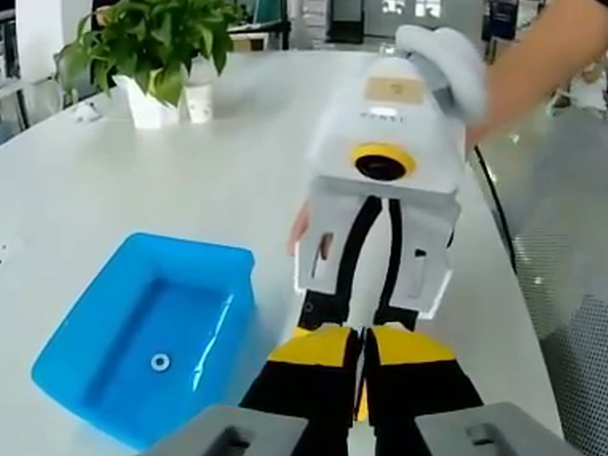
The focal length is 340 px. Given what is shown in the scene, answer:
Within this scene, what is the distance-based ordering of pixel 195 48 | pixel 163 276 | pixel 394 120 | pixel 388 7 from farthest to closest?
pixel 388 7 > pixel 195 48 > pixel 163 276 > pixel 394 120

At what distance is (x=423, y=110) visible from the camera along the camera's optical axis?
12.4cm

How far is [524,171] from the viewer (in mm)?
332

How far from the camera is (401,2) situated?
14.552 feet

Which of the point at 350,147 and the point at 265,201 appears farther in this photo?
the point at 265,201

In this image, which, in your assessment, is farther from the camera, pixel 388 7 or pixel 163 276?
pixel 388 7

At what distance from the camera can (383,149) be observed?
13.0 centimetres

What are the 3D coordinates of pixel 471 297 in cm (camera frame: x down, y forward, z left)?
(6.6, 26.8, -14.5)

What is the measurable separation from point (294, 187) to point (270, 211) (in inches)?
2.46

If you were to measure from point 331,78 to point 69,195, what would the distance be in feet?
2.772

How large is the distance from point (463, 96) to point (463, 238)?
0.784 feet

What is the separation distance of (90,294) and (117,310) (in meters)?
0.033

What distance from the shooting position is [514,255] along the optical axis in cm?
31.3

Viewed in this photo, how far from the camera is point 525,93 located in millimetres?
209

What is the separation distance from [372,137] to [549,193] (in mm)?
278

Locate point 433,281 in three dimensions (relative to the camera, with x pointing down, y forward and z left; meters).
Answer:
(0.030, 0.169, -0.068)

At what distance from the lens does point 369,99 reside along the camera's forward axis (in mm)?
130

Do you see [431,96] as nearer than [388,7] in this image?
Yes

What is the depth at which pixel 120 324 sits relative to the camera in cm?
24.7

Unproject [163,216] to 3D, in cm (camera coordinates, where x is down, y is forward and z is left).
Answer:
(-1.0, 39.2, 17.4)

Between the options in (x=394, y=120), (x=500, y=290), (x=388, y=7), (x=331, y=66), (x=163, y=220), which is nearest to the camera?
(x=394, y=120)

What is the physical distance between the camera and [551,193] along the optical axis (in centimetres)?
28.4

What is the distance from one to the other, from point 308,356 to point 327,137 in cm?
9.0
